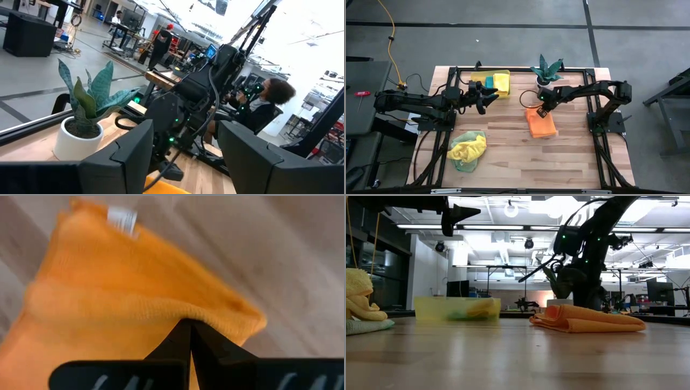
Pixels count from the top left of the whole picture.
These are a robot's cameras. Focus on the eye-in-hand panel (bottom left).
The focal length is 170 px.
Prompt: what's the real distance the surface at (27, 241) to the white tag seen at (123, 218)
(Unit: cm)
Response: 8.7 cm

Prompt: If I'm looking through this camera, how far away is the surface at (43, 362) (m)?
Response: 0.148 m

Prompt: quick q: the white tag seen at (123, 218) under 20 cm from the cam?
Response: yes

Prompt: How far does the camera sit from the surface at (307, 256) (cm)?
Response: 11.6 cm

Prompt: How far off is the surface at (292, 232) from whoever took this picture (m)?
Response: 0.116 m

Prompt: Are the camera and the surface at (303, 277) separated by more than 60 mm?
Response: yes

